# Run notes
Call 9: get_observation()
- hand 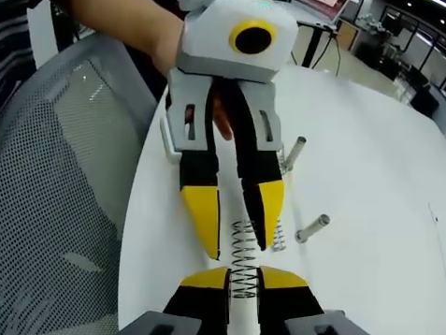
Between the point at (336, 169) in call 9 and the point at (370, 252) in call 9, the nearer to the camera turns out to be the point at (370, 252) in call 9.
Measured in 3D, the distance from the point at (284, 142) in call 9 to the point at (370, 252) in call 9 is 214 millimetres.
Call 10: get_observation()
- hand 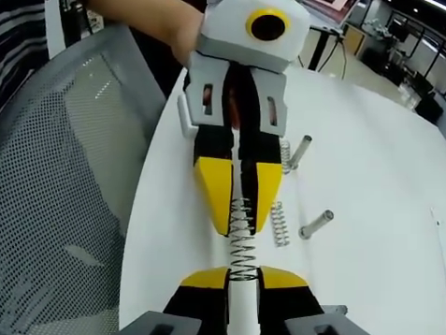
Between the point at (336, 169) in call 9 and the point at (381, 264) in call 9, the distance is 167 millimetres.
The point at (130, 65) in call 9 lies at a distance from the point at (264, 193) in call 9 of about 307 millimetres.
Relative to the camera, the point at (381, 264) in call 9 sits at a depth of 187 millimetres.
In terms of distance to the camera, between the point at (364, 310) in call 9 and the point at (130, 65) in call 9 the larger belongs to the point at (130, 65) in call 9.
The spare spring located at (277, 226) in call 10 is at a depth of 217 millimetres.
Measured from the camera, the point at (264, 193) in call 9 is 130 millimetres away.
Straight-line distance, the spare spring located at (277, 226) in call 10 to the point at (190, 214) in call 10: 102 millimetres.
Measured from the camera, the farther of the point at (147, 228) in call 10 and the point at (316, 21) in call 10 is the point at (316, 21) in call 10.
